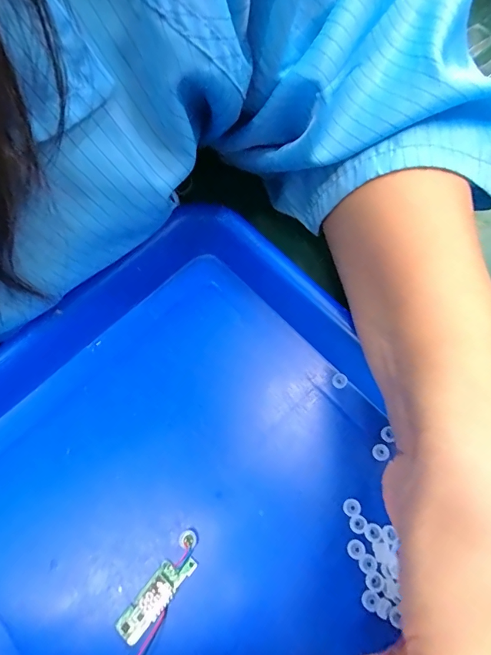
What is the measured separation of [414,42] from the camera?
172mm

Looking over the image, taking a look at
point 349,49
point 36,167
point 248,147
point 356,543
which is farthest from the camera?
point 248,147

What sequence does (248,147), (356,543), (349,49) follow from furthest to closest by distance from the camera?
(248,147) > (356,543) > (349,49)

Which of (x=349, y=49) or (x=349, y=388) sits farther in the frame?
(x=349, y=388)

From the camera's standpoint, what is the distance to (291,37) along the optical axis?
0.16 metres

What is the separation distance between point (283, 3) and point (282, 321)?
139 millimetres

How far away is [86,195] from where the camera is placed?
0.531 feet

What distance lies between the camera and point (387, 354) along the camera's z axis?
0.520ft

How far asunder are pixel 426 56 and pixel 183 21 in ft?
0.33

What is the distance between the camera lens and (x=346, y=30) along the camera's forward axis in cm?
15.7

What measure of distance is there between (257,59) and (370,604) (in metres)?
0.23

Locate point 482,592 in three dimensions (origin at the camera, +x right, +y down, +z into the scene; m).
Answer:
(0.057, 0.063, 0.098)

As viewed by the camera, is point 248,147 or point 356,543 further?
point 248,147

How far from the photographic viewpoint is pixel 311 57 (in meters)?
0.16

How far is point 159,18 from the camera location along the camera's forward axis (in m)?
0.13

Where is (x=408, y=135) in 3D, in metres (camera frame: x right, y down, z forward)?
(0.069, -0.081, 0.173)

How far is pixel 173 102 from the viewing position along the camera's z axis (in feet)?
0.49

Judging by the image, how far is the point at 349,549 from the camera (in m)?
0.19

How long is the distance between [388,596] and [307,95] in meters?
0.22

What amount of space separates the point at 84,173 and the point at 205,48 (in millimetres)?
62

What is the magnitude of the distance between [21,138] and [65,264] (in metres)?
0.06

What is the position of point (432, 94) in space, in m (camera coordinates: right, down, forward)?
(0.075, -0.094, 0.166)

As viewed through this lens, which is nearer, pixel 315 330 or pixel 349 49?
pixel 349 49
